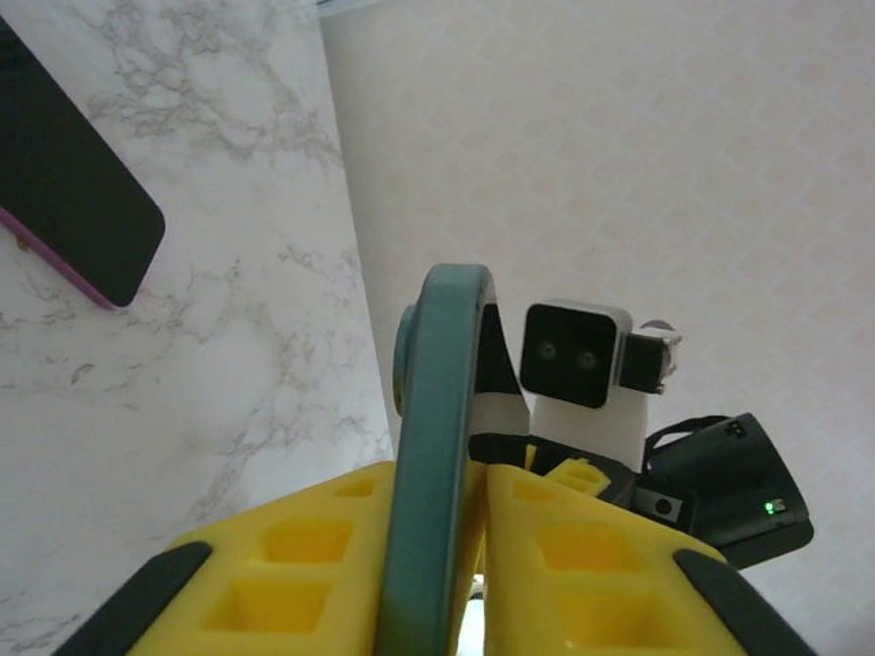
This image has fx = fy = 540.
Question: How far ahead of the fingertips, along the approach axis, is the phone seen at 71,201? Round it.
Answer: Around 17 cm

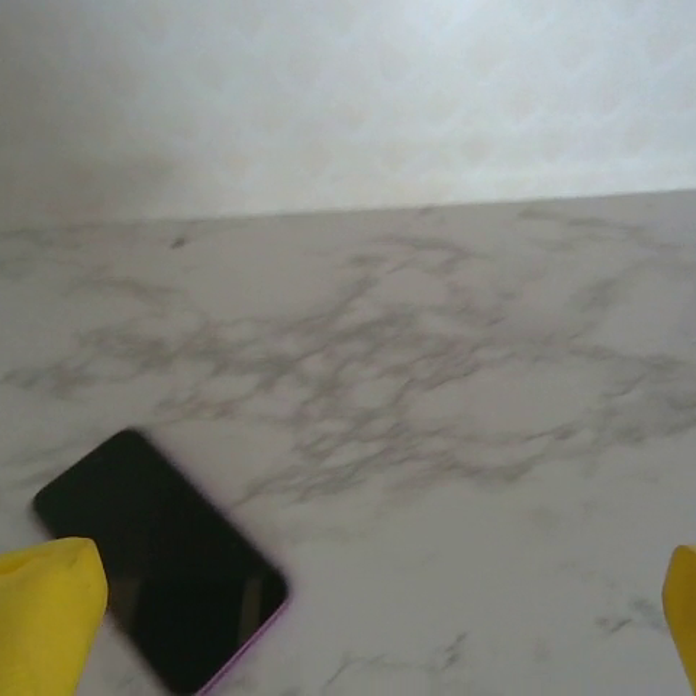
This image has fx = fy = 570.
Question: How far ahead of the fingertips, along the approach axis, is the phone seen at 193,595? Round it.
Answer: Around 13 cm

